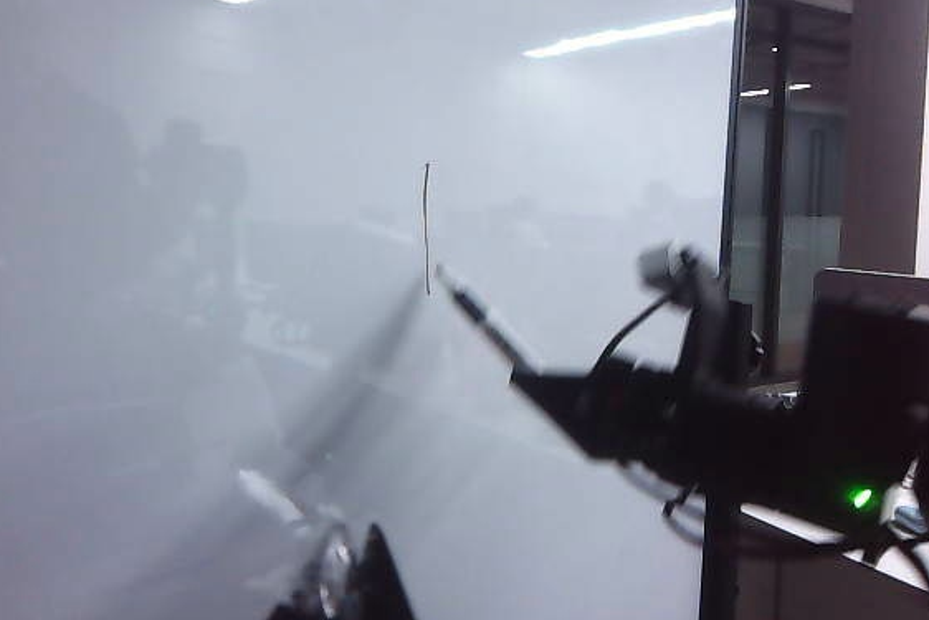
- State whether the whiteboard at [164, 318] appears left or right of the gripper.
- Left.
